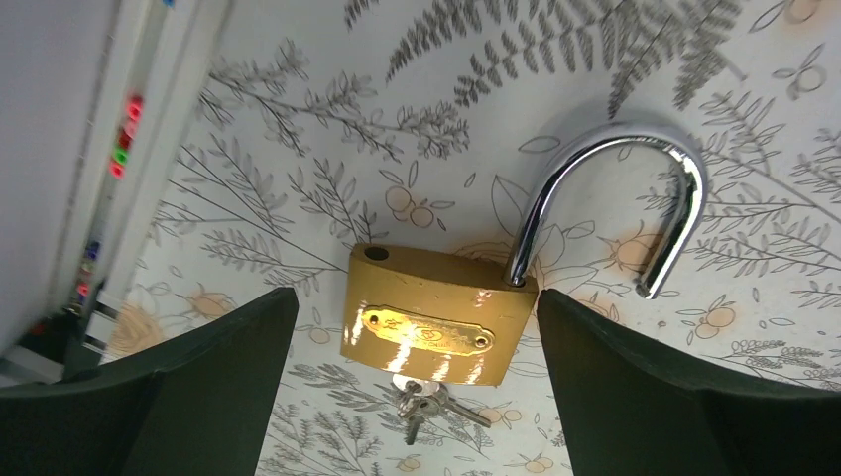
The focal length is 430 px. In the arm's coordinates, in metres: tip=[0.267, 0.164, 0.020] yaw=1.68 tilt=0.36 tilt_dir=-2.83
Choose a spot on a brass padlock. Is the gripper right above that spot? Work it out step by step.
Brass padlock: at (439, 306)
Spot straight below the gripper: (416, 296)
Gap right in the image ≈ 0.009 m
Gap up in the image ≈ -0.003 m
Image right, in the arm's axes = (cos(yaw), sin(yaw)) = (cos(1.68), sin(1.68)) = (-0.109, 0.994)
Image up, in the arm's axes = (-sin(yaw), cos(yaw)) = (-0.994, -0.109)
Move = gap right · image right + gap up · image up = 0.009 · (-0.109, 0.994) + (-0.003) · (-0.994, -0.109) = (0.002, 0.009) m
New position = tip + move = (0.267, 0.164) + (0.002, 0.009) = (0.269, 0.173) m
Distance to move = √(0.002² + 0.009²) = 0.009 m
Lined up (within 0.02 m)? 0.009 < 0.02, so yes
